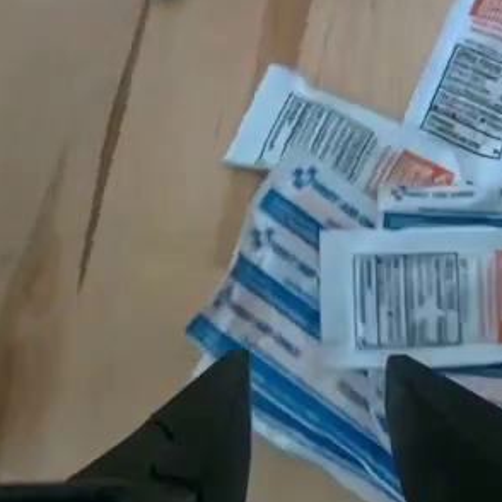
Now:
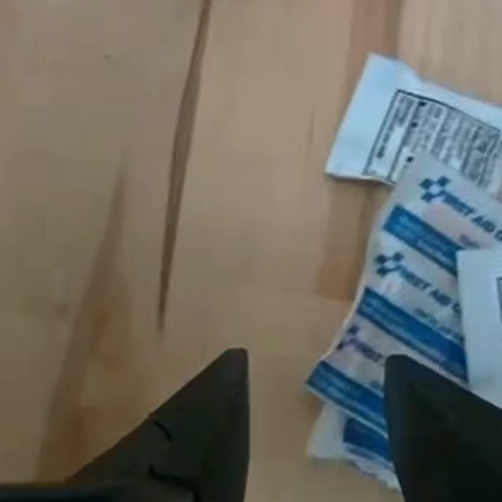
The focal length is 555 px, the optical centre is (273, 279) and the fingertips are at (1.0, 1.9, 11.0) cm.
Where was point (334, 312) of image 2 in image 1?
[215, 276]
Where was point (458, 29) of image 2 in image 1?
[349, 45]
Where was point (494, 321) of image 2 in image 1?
[347, 293]
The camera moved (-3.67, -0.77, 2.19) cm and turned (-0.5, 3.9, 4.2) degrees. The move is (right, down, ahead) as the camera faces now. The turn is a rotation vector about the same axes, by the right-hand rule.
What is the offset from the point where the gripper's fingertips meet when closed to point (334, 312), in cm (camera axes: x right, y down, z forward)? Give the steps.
Match in image 1: (215, 276)
Lens distortion: small
Corrected for the turn = (215, 276) rotated by (0.5, -3.9, -4.2) degrees = (176, 277)
Disparity in x = 176 - 334 = -158 px
Pixels from centre = 176 - 273 = -97 px
Depth = (focal length * move right - pixels from centre * move ahead) / disparity = (555 * (-3.67) - (-97) * 2.19) / (-158) = (-2036.85 - (-212.43)) / (-158) = -1824.42 / (-158) = 11.5 cm
Right of the camera = (x - centre x) * depth / focal length = (334 - 273) * 11.5 / 555 = 1.3 cm
Down from the camera = (y - centre y) * depth / focal length = (312 - 279) * 11.5 / 555 = 0.7 cm
Offset = (right, down, depth) - fingertips = (1.3, 0.7, 11.5) - (1.0, 1.9, 11.0) = (0.3, -1.2, 0.5) cm
Between the fingers? maybe
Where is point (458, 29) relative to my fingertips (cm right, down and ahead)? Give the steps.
Match in image 1: (349, 45)
Lens distortion: small
Corrected for the turn = (349, 45) rotated by (0.5, -3.9, -4.2) degrees = (294, 37)
Disparity in x = 294 - 458 = -164 px
Pixels from centre = 294 - 273 = 21 px
Depth = (focal length * move right - pixels from centre * move ahead) / disparity = (555 * (-3.67) - 21 * 2.19) / (-164) = (-2036.85 - 45.99) / (-164) = -2082.84 / (-164) = 12.7 cm
Right of the camera = (x - centre x) * depth / focal length = (458 - 273) * 12.7 / 555 = 4.2 cm
Down from the camera = (y - centre y) * depth / focal length = (29 - 279) * 12.7 / 555 = -5.7 cm
Offset = (right, down, depth) - fingertips = (4.2, -5.7, 12.7) - (1.0, 1.9, 11.0) = (3.2, -7.6, 1.7) cm
Between the fingers? no
